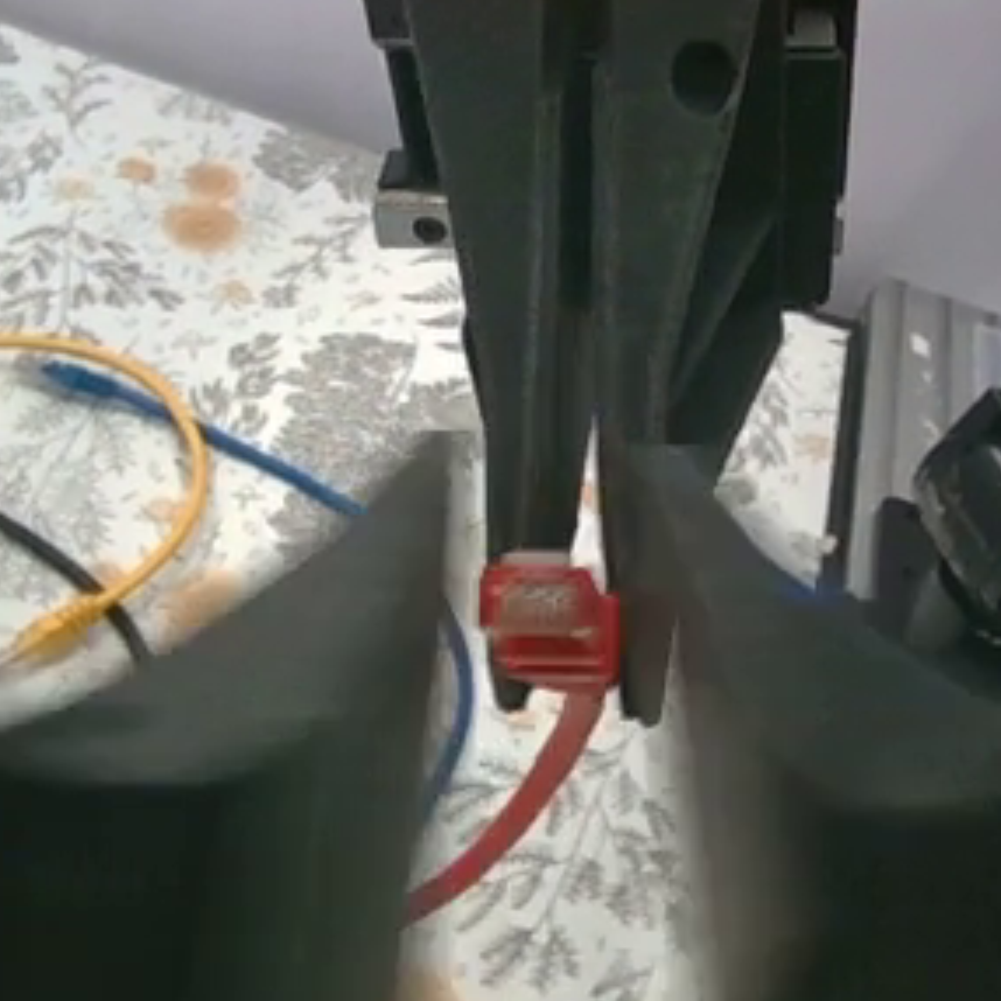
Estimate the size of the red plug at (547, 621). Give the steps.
True span ≈ 1.6 cm
Opposite edges: (481, 621), (617, 621)
Span in pixels = 617 - 481 = 136 px
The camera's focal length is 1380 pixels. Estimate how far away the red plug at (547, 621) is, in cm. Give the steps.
Depth = focal length × true span / span in pixels = 1380 × 1.6 / 136 = 16.2 cm
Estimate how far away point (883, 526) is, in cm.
65.3
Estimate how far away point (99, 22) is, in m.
0.837
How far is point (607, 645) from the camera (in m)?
0.162
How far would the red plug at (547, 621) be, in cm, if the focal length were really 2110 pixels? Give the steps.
Depth = focal length × true span / span in pixels = 2110 × 1.6 / 136 = 24.8 cm
